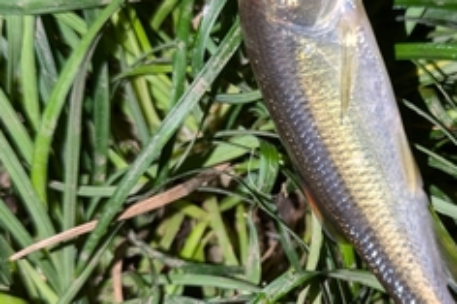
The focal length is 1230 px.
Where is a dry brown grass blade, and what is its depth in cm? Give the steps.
Location: (126, 212)
Edges: (8, 258), (227, 167)
Size in pixels = √((227 − 8)² + (258 − 167)²) = 237 px
Physical size ≈ 5.3 cm
Depth = focal length × physical size / size in pixels = 1230 × 5.3 / 237 = 27.5 cm
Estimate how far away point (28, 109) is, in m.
0.270
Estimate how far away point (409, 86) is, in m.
0.276
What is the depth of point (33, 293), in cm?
28.7
